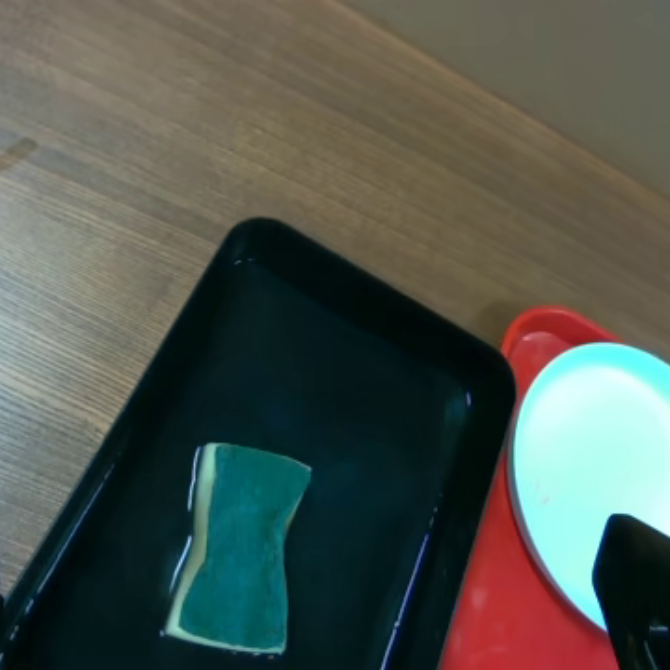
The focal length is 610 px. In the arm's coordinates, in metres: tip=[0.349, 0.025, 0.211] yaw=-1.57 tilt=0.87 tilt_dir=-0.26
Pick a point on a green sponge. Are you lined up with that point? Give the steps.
Green sponge: pixel (227, 615)
Where the gripper would land, going straight down: (159, 566)
Error right in the picture ≈ 0.030 m
Error up in the picture ≈ -0.020 m
Picture right, in the arm's axes = (cos(yaw), sin(yaw)) = (cos(-1.57), sin(-1.57)) = (0.001, -1.000)
Picture up, in the arm's axes = (-sin(yaw), cos(yaw)) = (1.000, 0.001)
Move = error right * picture right + error up * picture up = 0.030 * (0.001, -1.000) + (-0.020) * (1.000, 0.001) = (-0.020, -0.030) m
New position = tip + move = (0.349, 0.025) + (-0.020, -0.030) = (0.329, -0.005) m
Distance to move = sqrt((-0.020)^2 + (-0.030)^2) = 0.036 m
Lined up (within 0.02 m)? 0.036 >= 0.02, so no
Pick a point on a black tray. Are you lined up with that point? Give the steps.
Black tray: pixel (309, 369)
Where the gripper would land, going straight down: (159, 566)
Error right in the picture ≈ 0.076 m
Error up in the picture ≈ 0.108 m
Picture right, in the arm's axes = (cos(yaw), sin(yaw)) = (cos(-1.57), sin(-1.57)) = (0.001, -1.000)
Picture up, in the arm's axes = (-sin(yaw), cos(yaw)) = (1.000, 0.001)
Move = error right * picture right + error up * picture up = 0.076 * (0.001, -1.000) + 0.108 * (1.000, 0.001) = (0.108, -0.076) m
New position = tip + move = (0.349, 0.025) + (0.108, -0.076) = (0.457, -0.051) m
Distance to move = sqrt(0.108^2 + (-0.076)^2) = 0.132 m
Lined up (within 0.02 m)? 0.132 >= 0.02, so no
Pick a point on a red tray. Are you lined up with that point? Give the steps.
Red tray: pixel (522, 631)
Where the gripper would land, going straight down: (159, 566)
Error right in the picture ≈ 0.204 m
Error up in the picture ≈ -0.033 m
Picture right, in the arm's axes = (cos(yaw), sin(yaw)) = (cos(-1.57), sin(-1.57)) = (0.001, -1.000)
Picture up, in the arm's axes = (-sin(yaw), cos(yaw)) = (1.000, 0.001)
Move = error right * picture right + error up * picture up = 0.204 * (0.001, -1.000) + (-0.033) * (1.000, 0.001) = (-0.033, -0.204) m
New position = tip + move = (0.349, 0.025) + (-0.033, -0.204) = (0.316, -0.179) m
Distance to move = sqrt((-0.033)^2 + (-0.204)^2) = 0.207 m
Lined up (within 0.02 m)? 0.207 >= 0.02, so no
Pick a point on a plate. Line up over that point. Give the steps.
Plate: pixel (624, 449)
Where the gripper would land, going straight down: (159, 566)
Error right in the picture ≈ 0.296 m
Error up in the picture ≈ 0.075 m
Picture right, in the arm's axes = (cos(yaw), sin(yaw)) = (cos(-1.57), sin(-1.57)) = (0.001, -1.000)
Picture up, in the arm's axes = (-sin(yaw), cos(yaw)) = (1.000, 0.001)
Move = error right * picture right + error up * picture up = 0.296 * (0.001, -1.000) + 0.075 * (1.000, 0.001) = (0.075, -0.296) m
New position = tip + move = (0.349, 0.025) + (0.075, -0.296) = (0.424, -0.271) m
Distance to move = sqrt(0.075^2 + (-0.296)^2) = 0.305 m
Already lined up (within 0.02 m)? 0.305 >= 0.02, so no
